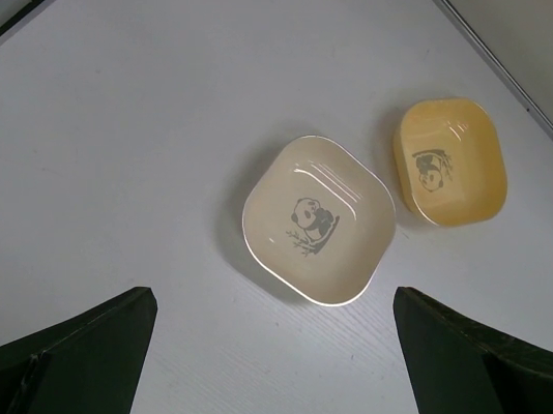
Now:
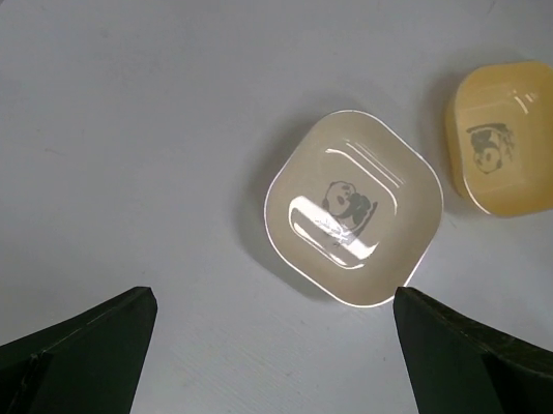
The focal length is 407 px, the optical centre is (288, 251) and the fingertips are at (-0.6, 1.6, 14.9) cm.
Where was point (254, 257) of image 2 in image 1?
[233, 265]
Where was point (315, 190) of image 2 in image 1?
[285, 206]
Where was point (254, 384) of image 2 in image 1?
[235, 382]
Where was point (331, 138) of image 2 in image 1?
[298, 160]
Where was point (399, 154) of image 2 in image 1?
[356, 174]
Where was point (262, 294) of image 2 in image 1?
[241, 298]
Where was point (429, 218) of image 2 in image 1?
[384, 230]
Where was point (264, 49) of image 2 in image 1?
[237, 84]
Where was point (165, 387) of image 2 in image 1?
[152, 387]
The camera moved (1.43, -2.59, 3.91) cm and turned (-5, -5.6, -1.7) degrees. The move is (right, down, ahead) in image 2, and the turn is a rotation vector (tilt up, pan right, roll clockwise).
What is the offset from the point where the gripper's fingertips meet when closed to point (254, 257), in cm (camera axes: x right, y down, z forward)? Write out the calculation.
Match in image 1: (233, 265)
Lens distortion: small
Without the rotation = (233, 265) rotated by (5, 5.6, 1.7) degrees = (273, 228)
Shift in y = 228 - 257 = -29 px
Pixels from centre = 228 - 251 = -23 px
Depth = (focal length × move down - pixels from centre × move ahead) / shift = (407 × (-2.59) - (-23) × 3.91) / (-29) = (-1054.13 - (-89.93)) / (-29) = -964.2 / (-29) = 33.2 cm
Right of the camera = (x - centre x) × depth / focal length = (254 - 288) × 33.2 / 407 = -2.8 cm
Down from the camera = (y - centre y) × depth / focal length = (257 - 251) × 33.2 / 407 = 0.5 cm
From the fingertips = (right, down, depth) - fingertips = (-2.8, 0.5, 33.2) - (-0.6, 1.6, 14.9) = (-2.2, -1.1, 18.3) cm
Between the fingers? no
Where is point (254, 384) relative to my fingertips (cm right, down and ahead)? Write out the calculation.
Match in image 1: (235, 382)
Lens distortion: small
Without the rotation = (235, 382) rotated by (5, 5.6, 1.7) degrees = (273, 342)
Shift in y = 342 - 384 = -42 px
Pixels from centre = 342 - 251 = 91 px
Depth = (focal length × move down - pixels from centre × move ahead) / shift = (407 × (-2.59) - 91 × 3.91) / (-42) = (-1054.13 - 355.81) / (-42) = -1409.94 / (-42) = 33.6 cm
Right of the camera ≈ -2.9 cm
Down from the camera ≈ 11.1 cm
From the fingertips = (right, down, depth) - fingertips = (-2.9, 11.1, 33.6) - (-0.6, 1.6, 14.9) = (-2.3, 9.5, 18.7) cm
Between the fingers? no
